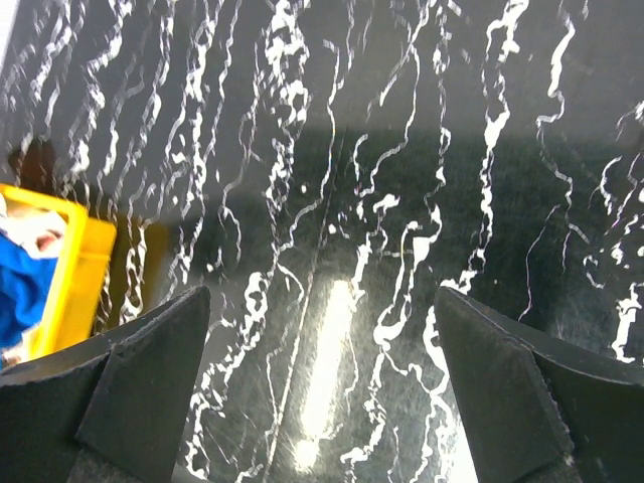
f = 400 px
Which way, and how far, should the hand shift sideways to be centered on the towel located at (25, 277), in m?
0.330 m left

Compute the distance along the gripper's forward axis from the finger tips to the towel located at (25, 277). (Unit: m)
0.172 m

